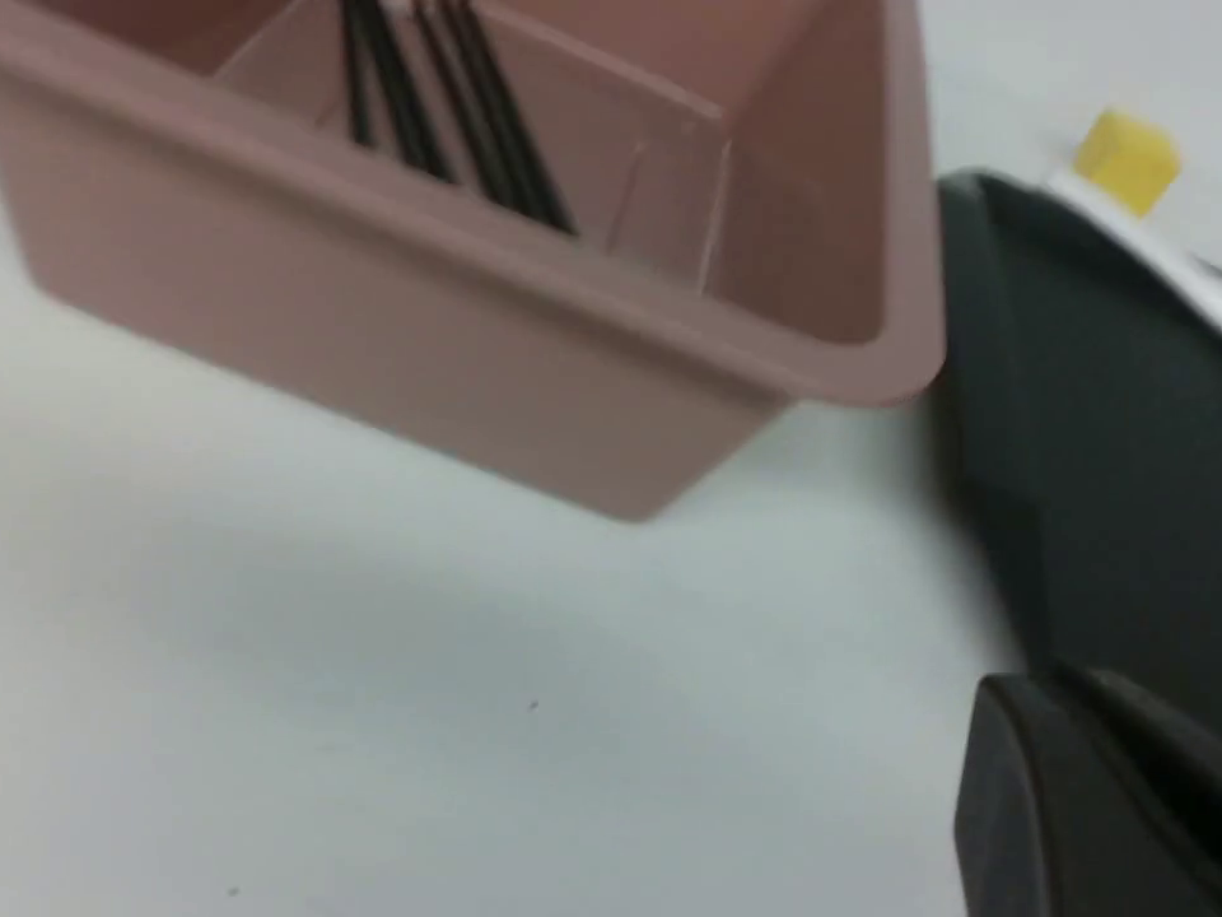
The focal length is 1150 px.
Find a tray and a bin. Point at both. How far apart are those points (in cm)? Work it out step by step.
Tray: at (1185, 510), depth: about 38.9 cm
Bin: at (421, 305), depth: about 22.8 cm
Offset across the image: about 23.6 cm
Depth offset = 38.9 - 22.8 = 16.1 cm
Straight-line distance = sqrt(offset across the image^2 + depth offset^2) = sqrt(23.6^2 + 16.1^2) = 28.6 cm
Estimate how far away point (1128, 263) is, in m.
0.495
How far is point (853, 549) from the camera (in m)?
0.327
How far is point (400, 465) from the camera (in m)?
0.282
